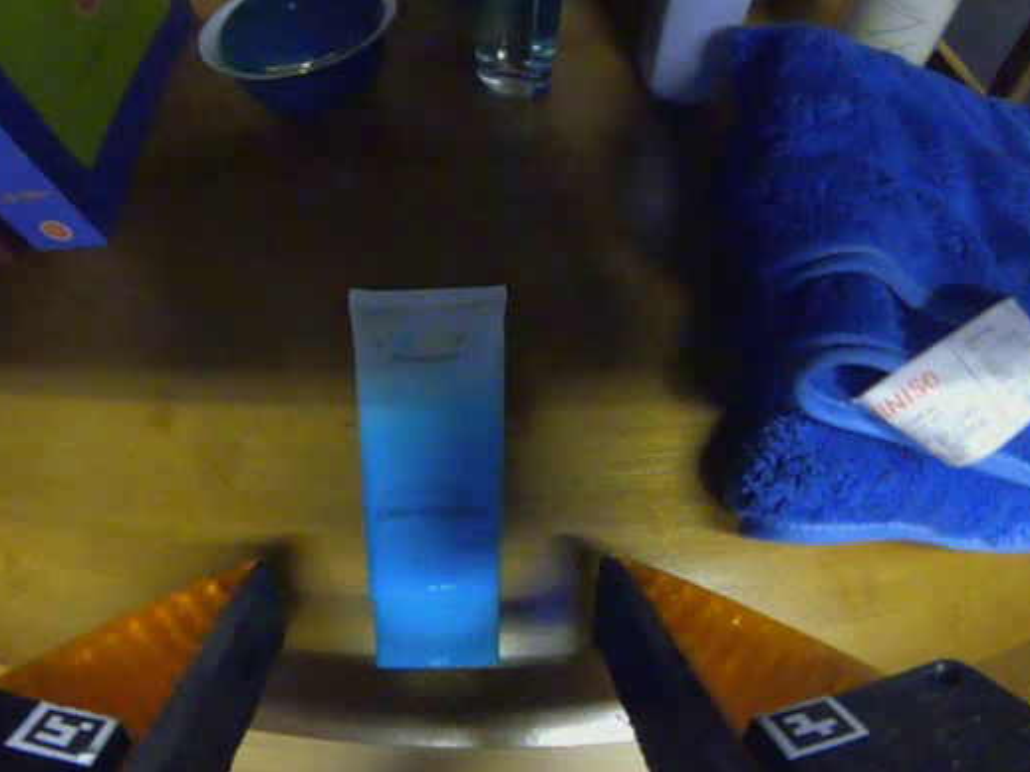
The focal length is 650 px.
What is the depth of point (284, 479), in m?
0.178
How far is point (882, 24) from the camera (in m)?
0.180
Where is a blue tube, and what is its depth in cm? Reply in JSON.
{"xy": [429, 332], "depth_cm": 18.1}
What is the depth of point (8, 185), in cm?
18.7
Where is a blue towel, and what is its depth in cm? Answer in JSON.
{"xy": [923, 187], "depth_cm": 11.8}
